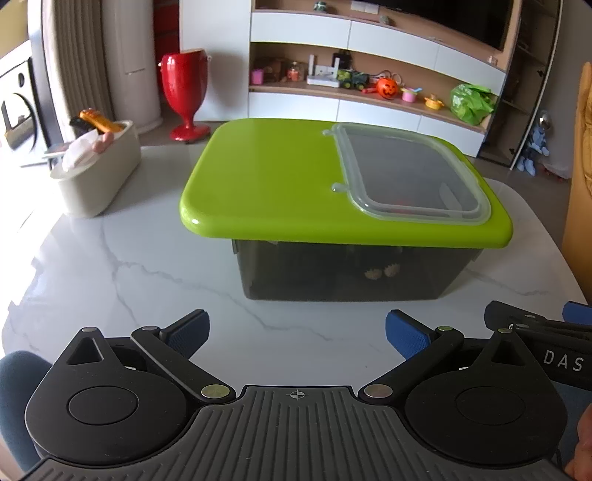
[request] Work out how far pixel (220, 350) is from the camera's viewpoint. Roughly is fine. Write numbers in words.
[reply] Twenty-nine centimetres.
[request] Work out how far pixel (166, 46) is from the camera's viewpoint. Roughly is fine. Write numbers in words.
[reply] One hundred thirty-three centimetres.
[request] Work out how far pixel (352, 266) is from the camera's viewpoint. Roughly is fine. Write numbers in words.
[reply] Twenty-nine centimetres.
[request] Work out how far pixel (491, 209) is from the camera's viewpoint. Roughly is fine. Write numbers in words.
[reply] Twenty-six centimetres.
